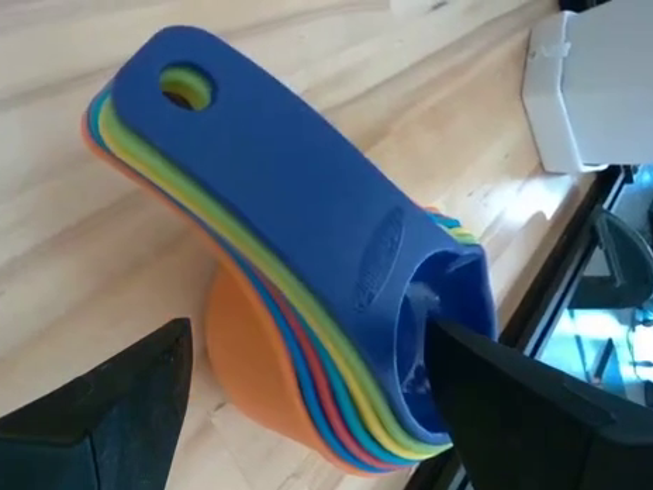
Distance and direction, both horizontal and vertical, from the gripper's aim to the measuring cups at (303, 282)? In centimeters, please.
Answer: left by 0.3; up by 1.7
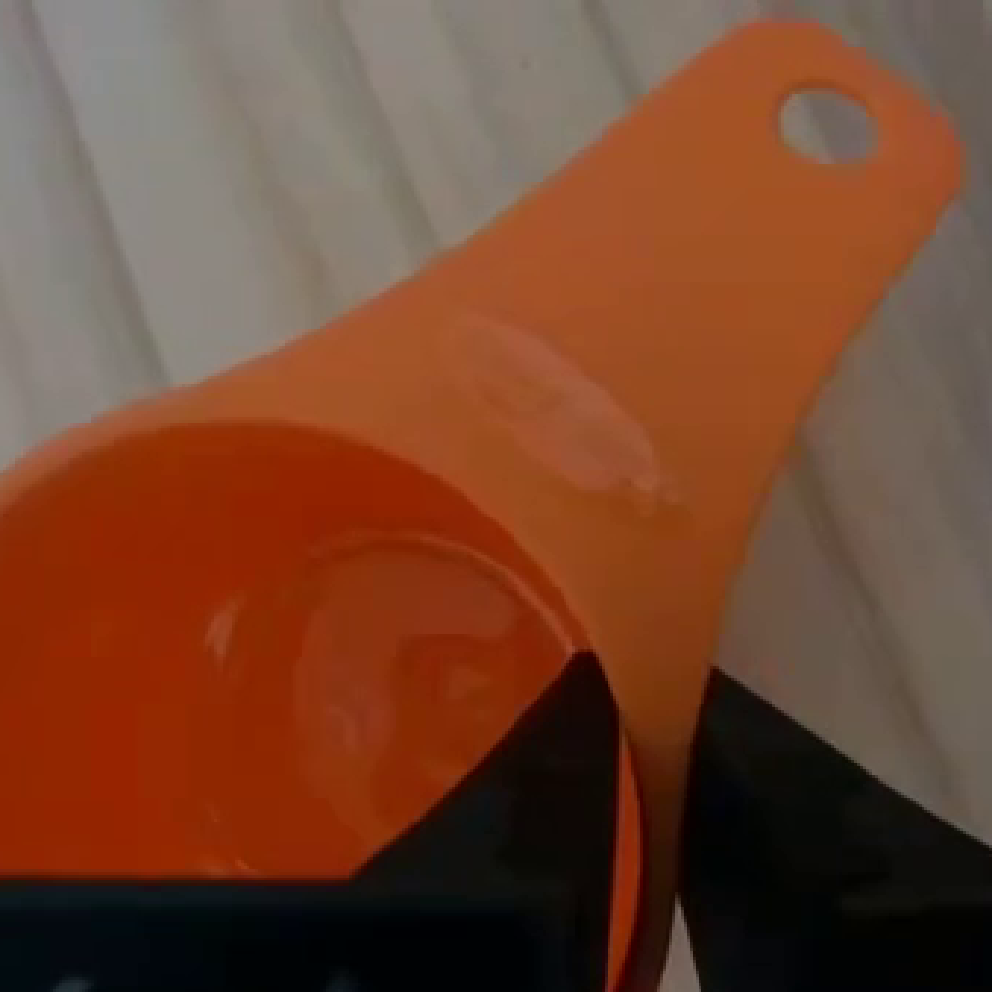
Distance and direction, both horizontal and vertical, from the gripper's aim to the orange cup at (356, 614)? In centimeters, please.
Answer: left by 3.9; up by 0.1
